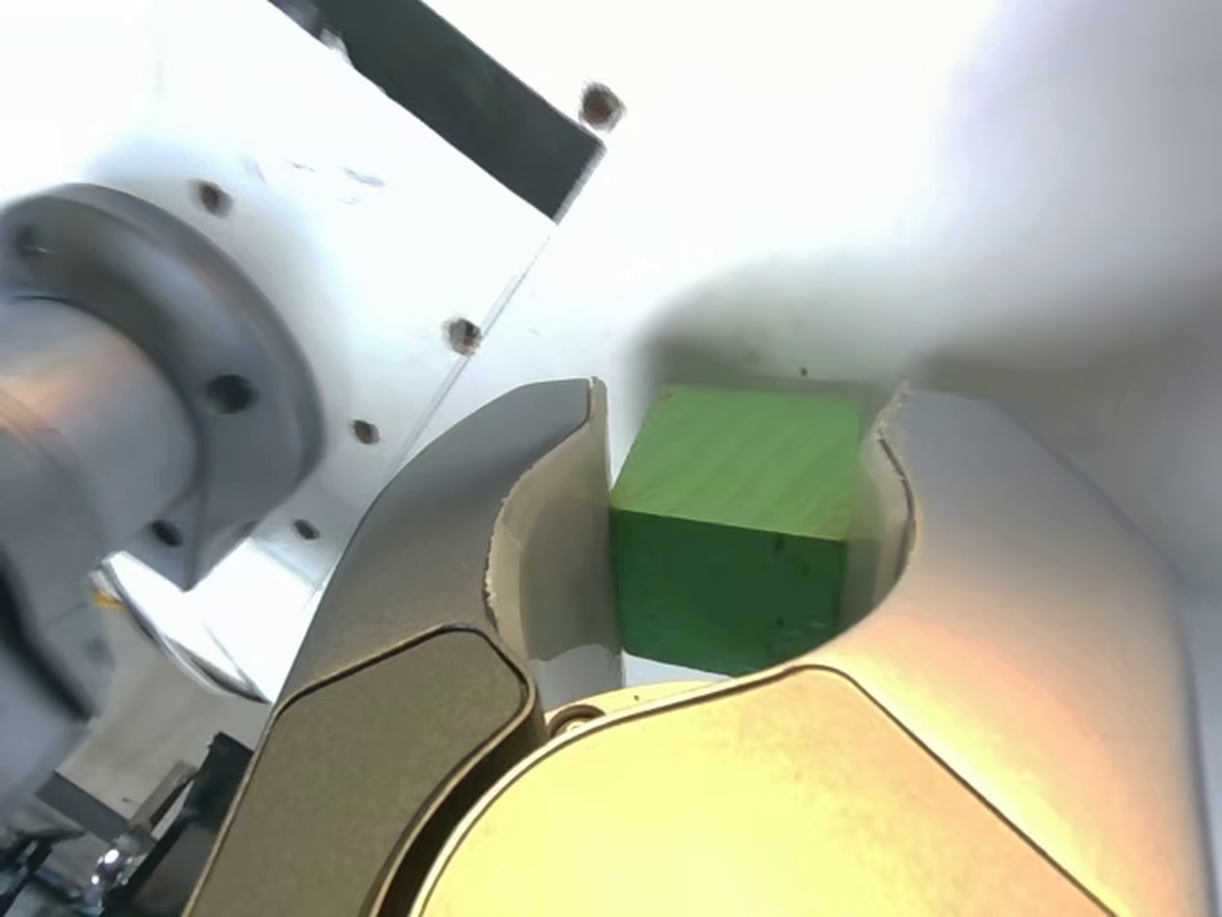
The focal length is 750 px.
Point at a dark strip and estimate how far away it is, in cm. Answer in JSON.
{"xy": [478, 106], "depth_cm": 14.8}
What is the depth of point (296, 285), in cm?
18.9
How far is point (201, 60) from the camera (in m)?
0.161
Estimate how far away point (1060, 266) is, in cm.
13.3
